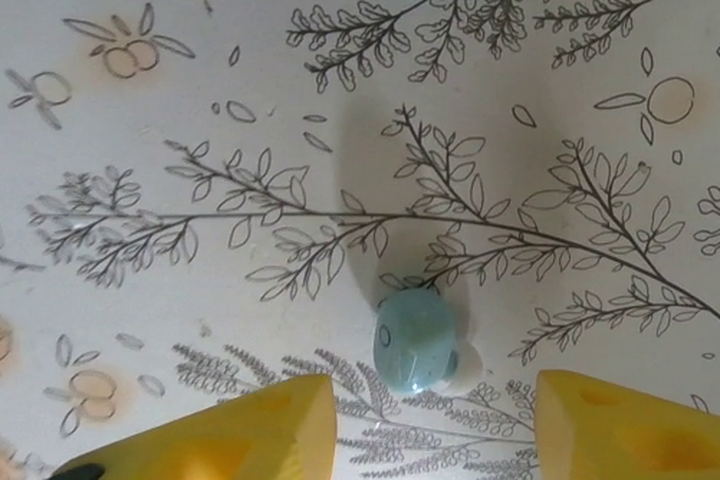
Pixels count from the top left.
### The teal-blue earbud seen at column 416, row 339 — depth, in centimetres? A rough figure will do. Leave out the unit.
10

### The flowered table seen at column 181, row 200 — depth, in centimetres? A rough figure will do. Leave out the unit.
10

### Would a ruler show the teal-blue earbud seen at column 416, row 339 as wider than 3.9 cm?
No

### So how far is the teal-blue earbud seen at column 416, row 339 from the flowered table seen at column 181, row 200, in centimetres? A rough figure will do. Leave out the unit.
5

